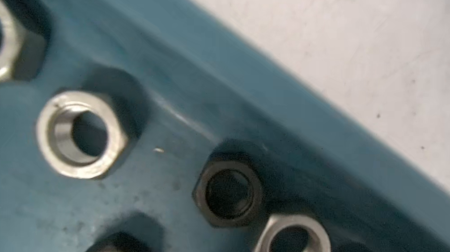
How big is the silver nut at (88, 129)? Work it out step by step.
True span ≈ 2.3 cm
Edge pixels: (43, 156), (115, 114)
Apparent span = sqrt((115 - 43)^2 + (156 - 114)^2) = 83 px
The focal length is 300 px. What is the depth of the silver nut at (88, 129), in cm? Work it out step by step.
Distance from the camera = focal length * true span / apparent span = 300 * 2.3 / 83 = 8.3 cm
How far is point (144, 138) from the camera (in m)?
0.10
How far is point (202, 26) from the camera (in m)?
0.09
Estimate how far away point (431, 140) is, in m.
0.10
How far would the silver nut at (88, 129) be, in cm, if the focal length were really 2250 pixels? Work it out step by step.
Distance from the camera = focal length * true span / apparent span = 2250 * 2.3 / 83 = 62.3 cm
